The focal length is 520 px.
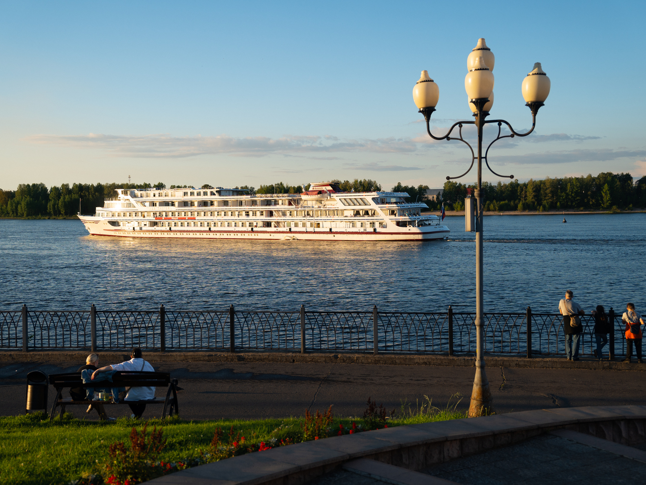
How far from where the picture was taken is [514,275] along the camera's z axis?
134 feet

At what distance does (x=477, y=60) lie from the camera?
7371 mm

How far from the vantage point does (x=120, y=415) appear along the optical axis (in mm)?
7891

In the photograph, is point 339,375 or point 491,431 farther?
point 339,375

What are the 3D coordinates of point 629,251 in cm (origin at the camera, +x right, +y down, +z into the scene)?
(3305, 102, 5673)

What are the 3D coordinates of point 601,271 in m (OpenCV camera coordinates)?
(22.51, 2.34, 42.37)

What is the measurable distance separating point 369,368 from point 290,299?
65.1 ft

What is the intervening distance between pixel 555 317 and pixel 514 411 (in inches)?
719

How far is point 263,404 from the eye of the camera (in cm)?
826

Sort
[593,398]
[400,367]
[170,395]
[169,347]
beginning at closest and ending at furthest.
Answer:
[170,395] < [593,398] < [400,367] < [169,347]

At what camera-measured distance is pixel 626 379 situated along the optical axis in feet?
31.6

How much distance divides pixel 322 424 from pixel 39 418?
4082 millimetres

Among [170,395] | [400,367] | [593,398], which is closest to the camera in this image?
[170,395]

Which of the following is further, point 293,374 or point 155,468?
point 293,374

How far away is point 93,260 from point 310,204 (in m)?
31.8

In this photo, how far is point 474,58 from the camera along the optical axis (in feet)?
24.3

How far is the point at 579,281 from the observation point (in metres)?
37.0

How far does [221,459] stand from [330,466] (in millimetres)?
1061

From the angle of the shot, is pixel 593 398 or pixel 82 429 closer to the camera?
pixel 82 429

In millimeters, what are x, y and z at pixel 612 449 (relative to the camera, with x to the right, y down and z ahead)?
(3123, 2231, 5666)

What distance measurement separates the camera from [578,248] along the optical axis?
61392 millimetres

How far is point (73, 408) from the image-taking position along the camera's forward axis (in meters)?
8.23

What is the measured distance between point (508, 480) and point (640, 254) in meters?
57.7
